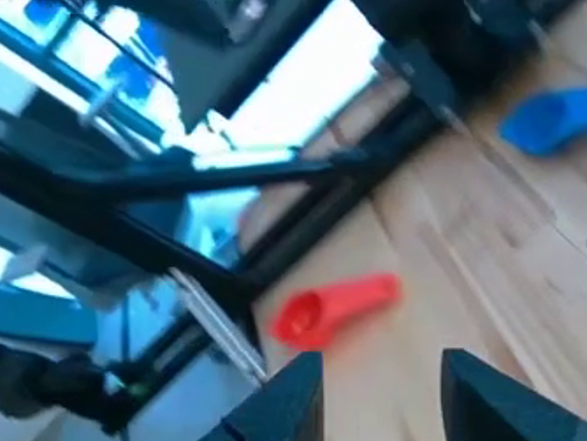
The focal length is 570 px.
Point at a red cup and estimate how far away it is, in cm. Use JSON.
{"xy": [320, 308], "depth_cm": 55.6}
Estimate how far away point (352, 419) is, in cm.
49.7
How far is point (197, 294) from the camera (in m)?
0.62
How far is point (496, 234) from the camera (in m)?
0.48
